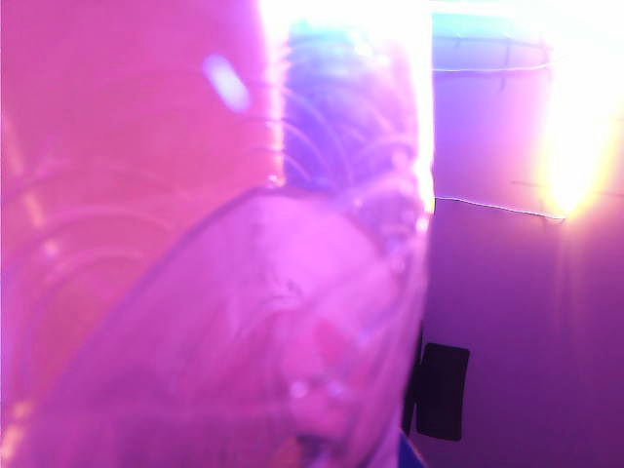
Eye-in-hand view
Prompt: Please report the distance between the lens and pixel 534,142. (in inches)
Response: 58in

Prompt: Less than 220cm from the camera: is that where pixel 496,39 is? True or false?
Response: true

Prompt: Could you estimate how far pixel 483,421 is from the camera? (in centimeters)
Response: 167cm

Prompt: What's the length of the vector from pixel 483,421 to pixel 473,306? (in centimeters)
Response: 45cm

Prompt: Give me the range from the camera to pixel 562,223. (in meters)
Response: 1.49m

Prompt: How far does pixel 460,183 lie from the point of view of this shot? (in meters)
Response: 1.56m

